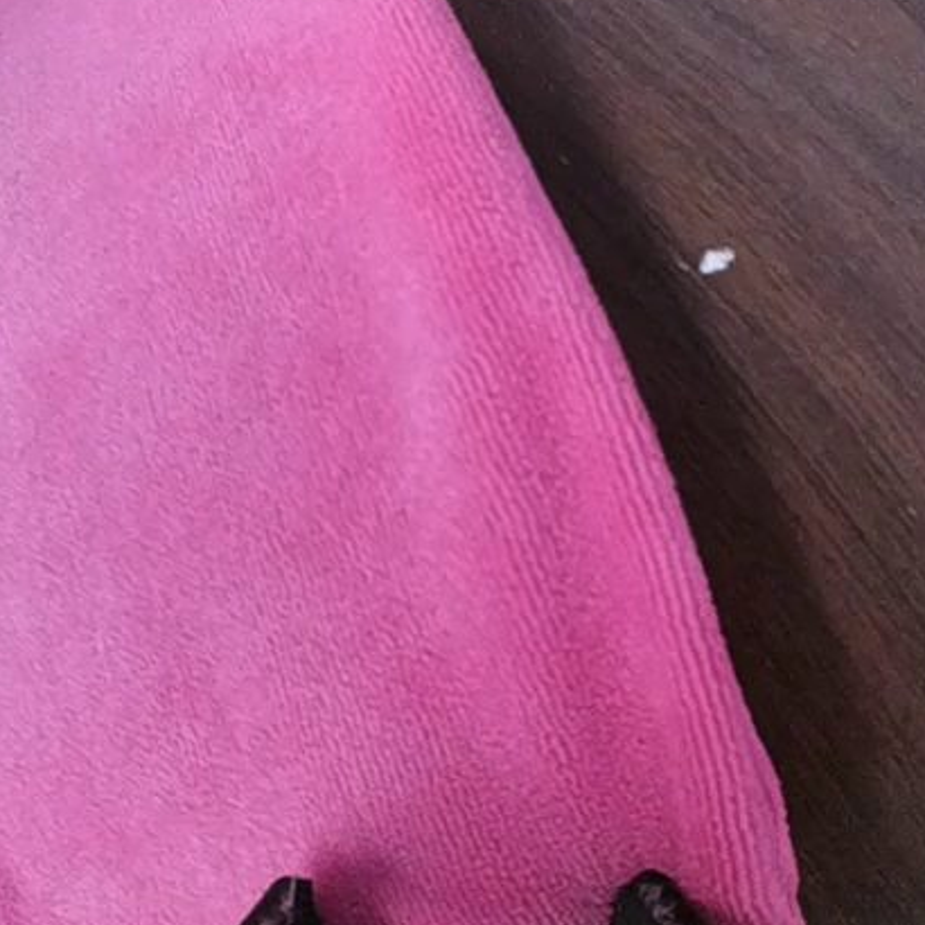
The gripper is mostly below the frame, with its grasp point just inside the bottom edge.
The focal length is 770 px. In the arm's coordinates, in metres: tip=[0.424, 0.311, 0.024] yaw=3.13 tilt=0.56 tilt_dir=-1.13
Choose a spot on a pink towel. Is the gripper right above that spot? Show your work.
Pink towel: at (283, 547)
Going straight down, the gripper lands at: (470, 912)
Error right in the image ≈ -0.026 m
Error up in the image ≈ 0.050 m
Image right, in the arm's axes = (cos(yaw), sin(yaw)) = (cos(3.13), sin(3.13)) = (-1.000, 0.012)
Image up, in the arm's axes = (-sin(yaw), cos(yaw)) = (-0.012, -1.000)
Move = error right · image right + error up · image up = -0.026 · (-1.000, 0.012) + 0.050 · (-0.012, -1.000) = (0.025, -0.050) m
Goal = tip + move = (0.424, 0.311) + (0.025, -0.050) = (0.449, 0.261) m
Distance to move = √(0.025² + (-0.050)²) = 0.056 m
Lined up (within 0.02 m)? 0.056 ≥ 0.02, so no
